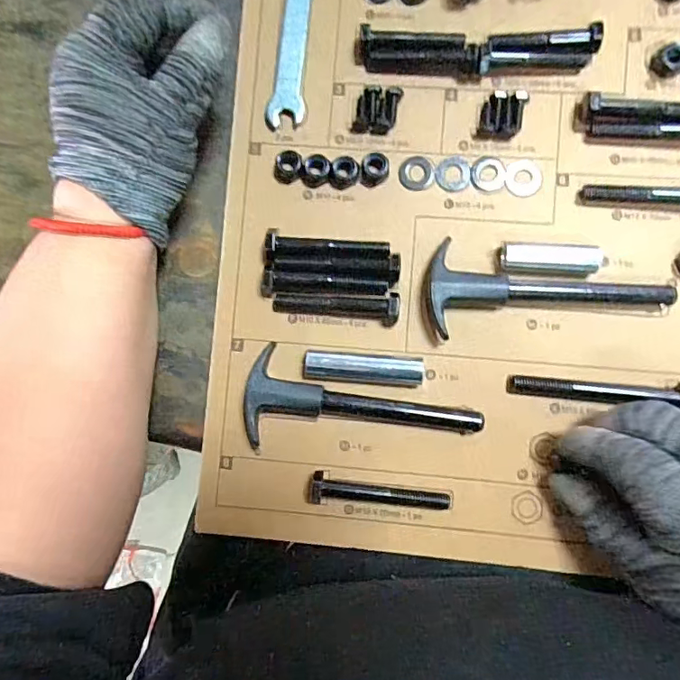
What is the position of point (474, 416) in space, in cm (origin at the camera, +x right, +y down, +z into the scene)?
(7.4, 4.2, 27.5)

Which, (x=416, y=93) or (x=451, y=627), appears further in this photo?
(x=416, y=93)

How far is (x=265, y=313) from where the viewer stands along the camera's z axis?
295mm

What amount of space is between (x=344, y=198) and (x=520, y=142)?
10.6 centimetres

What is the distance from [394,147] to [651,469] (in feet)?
0.695

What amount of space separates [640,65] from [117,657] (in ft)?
1.388

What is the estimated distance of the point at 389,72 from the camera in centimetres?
29.6

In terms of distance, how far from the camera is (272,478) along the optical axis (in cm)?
29.1

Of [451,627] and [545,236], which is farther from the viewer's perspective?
[545,236]

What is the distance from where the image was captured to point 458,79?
0.965 ft

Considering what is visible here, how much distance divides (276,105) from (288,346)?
14.3 cm

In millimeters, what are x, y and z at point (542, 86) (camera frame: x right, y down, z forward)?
(117, -146, 290)

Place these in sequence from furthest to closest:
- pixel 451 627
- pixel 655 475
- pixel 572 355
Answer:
pixel 572 355 → pixel 451 627 → pixel 655 475

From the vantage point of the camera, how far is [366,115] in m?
0.295

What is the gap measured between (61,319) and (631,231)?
0.303 m

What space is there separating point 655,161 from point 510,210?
84mm

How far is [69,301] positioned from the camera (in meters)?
0.240

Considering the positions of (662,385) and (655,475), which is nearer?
(655,475)

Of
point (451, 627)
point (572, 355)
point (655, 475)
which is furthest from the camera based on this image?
point (572, 355)

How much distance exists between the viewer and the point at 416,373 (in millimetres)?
277

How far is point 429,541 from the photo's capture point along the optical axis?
0.917ft

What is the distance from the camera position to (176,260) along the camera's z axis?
304mm

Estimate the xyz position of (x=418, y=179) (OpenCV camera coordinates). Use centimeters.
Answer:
(4.5, -9.4, 29.3)
